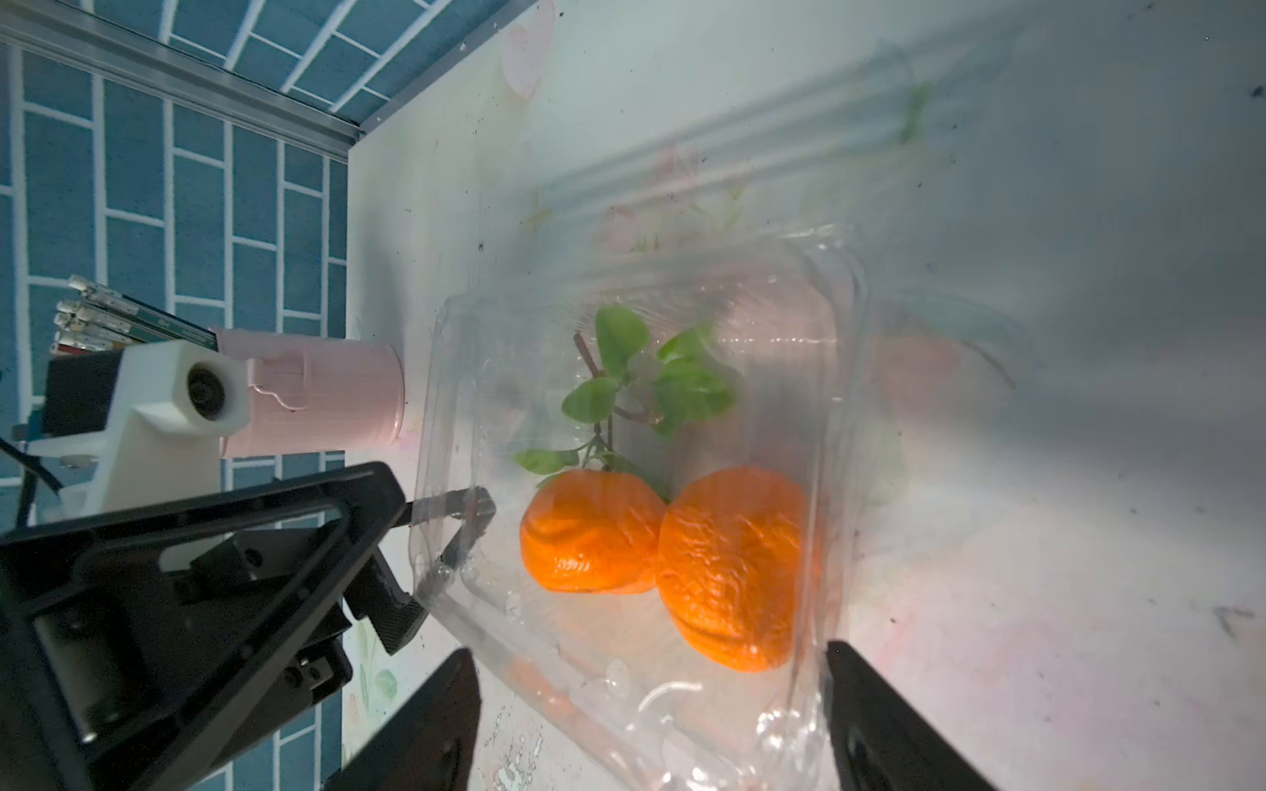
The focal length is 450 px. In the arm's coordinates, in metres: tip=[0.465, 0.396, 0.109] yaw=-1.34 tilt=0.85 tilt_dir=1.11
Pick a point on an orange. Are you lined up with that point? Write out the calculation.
Orange: pixel (736, 517)
Where the gripper would land if lowered vertically: (747, 598)
Gap right in the image: about -0.008 m
Gap up in the image: about 0.020 m
Image right, in the arm's axes = (cos(yaw), sin(yaw)) = (cos(-1.34), sin(-1.34)) = (0.229, -0.973)
Image up, in the arm's axes = (-sin(yaw), cos(yaw)) = (0.973, 0.229)
Move = gap right * image right + gap up * image up = -0.008 * (0.229, -0.973) + 0.020 * (0.973, 0.229) = (0.018, 0.012) m
Goal = tip + move = (0.465, 0.396) + (0.018, 0.012) = (0.483, 0.408) m
Distance to move = sqrt(0.018^2 + 0.012^2) = 0.022 m
Lined up (within 0.02 m)? 0.022 >= 0.02, so no
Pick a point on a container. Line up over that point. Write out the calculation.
Container: pixel (327, 385)
Where the gripper would land if lowered vertically: (747, 598)
Gap right in the image: about -0.344 m
Gap up in the image: about 0.075 m
Image right, in the arm's axes = (cos(yaw), sin(yaw)) = (cos(-1.34), sin(-1.34)) = (0.229, -0.973)
Image up, in the arm's axes = (-sin(yaw), cos(yaw)) = (0.973, 0.229)
Move = gap right * image right + gap up * image up = -0.344 * (0.229, -0.973) + 0.075 * (0.973, 0.229) = (-0.006, 0.352) m
Goal = tip + move = (0.465, 0.396) + (-0.006, 0.352) = (0.459, 0.748) m
Distance to move = sqrt((-0.006)^2 + 0.352^2) = 0.352 m
Lined up already (within 0.02 m)? 0.352 >= 0.02, so no
